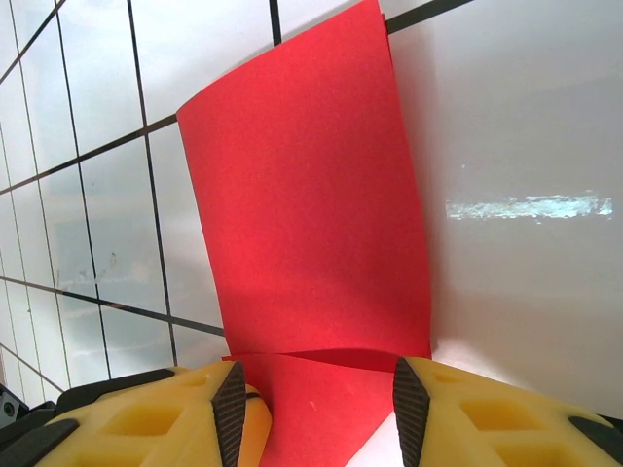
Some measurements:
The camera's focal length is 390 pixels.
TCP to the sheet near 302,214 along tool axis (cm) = 5.0
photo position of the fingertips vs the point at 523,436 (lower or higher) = higher
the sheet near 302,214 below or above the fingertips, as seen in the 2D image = above
